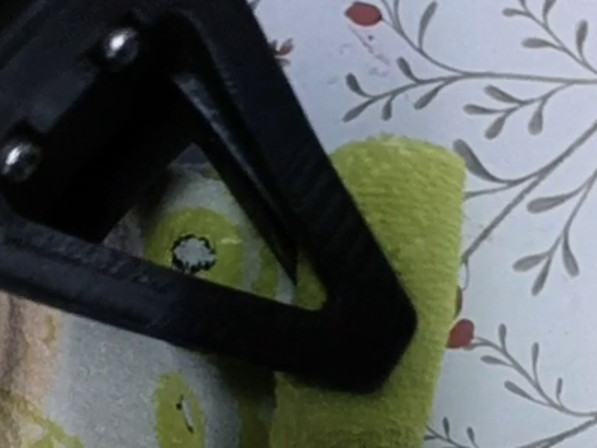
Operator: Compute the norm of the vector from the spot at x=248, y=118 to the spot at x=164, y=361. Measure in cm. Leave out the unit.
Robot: 6.2
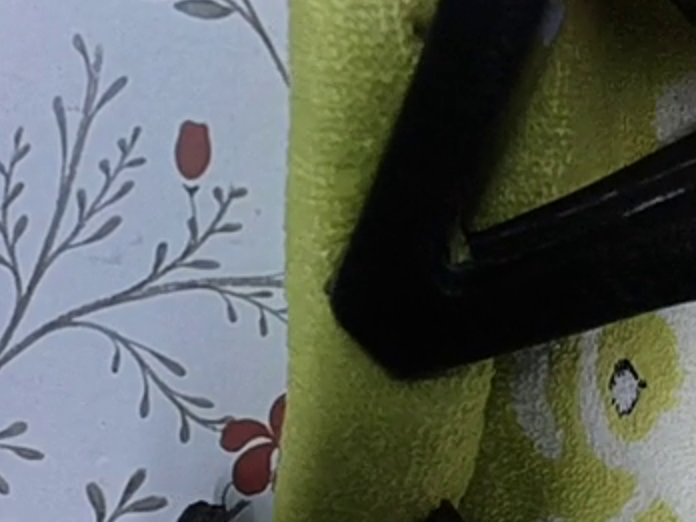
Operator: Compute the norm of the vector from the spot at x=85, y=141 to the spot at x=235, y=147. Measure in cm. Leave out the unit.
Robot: 2.3
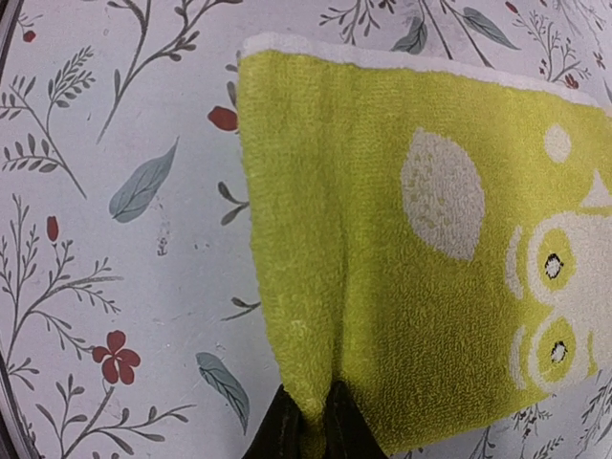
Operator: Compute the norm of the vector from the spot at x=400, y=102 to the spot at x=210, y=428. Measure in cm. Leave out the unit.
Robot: 12.0
